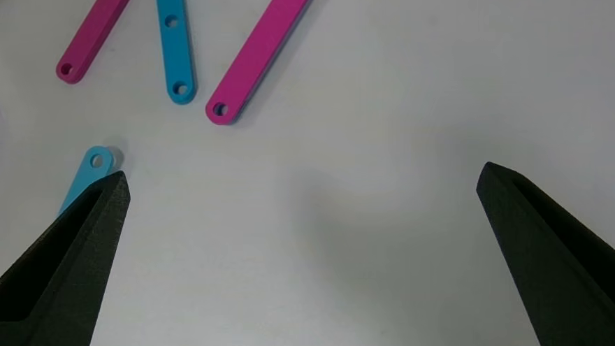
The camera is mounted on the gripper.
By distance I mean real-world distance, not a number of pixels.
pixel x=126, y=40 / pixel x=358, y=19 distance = 161 millimeters
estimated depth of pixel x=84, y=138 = 300 millimeters
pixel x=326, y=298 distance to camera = 259 millimeters
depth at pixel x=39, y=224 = 288 millimeters
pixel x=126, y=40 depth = 316 millimeters
